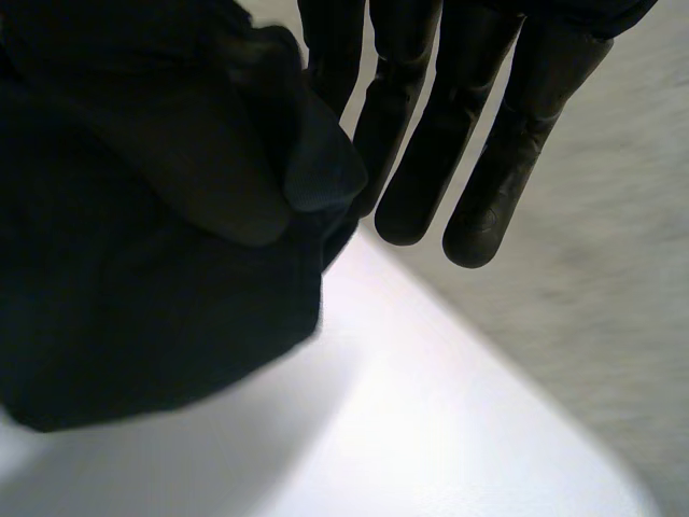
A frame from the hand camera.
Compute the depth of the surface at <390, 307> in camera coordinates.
47.8 cm
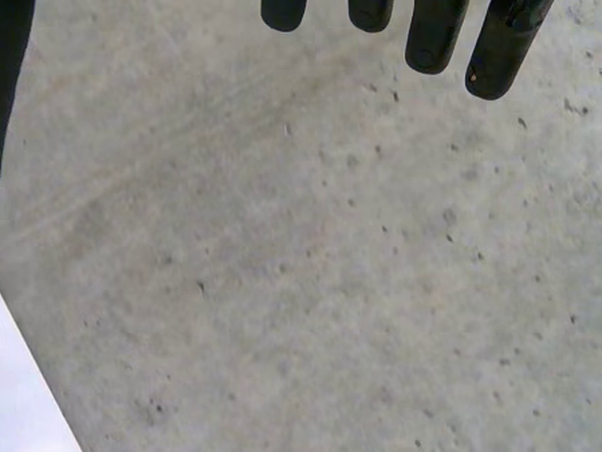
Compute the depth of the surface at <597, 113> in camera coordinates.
52.7 cm
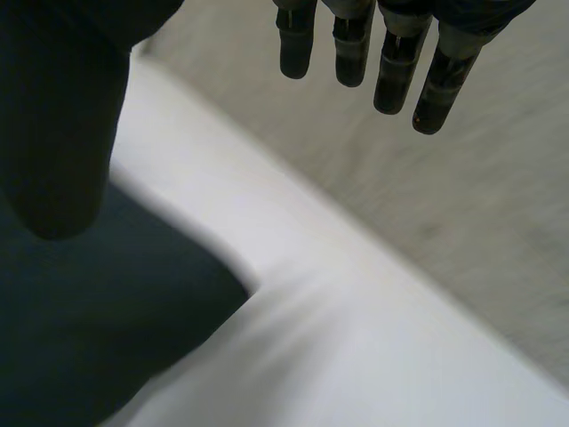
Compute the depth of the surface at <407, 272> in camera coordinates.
58.3 cm
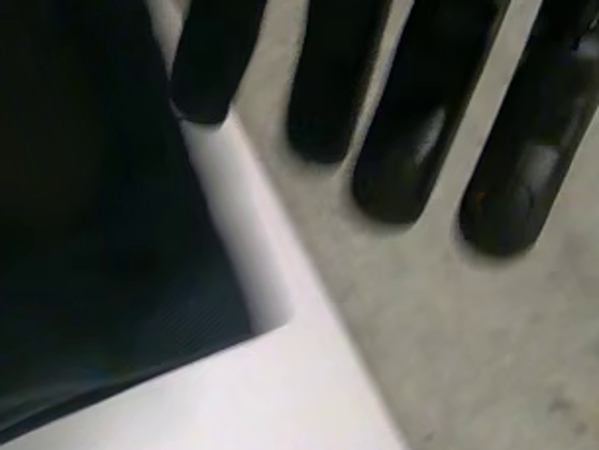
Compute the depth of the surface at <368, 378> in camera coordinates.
53.4 cm
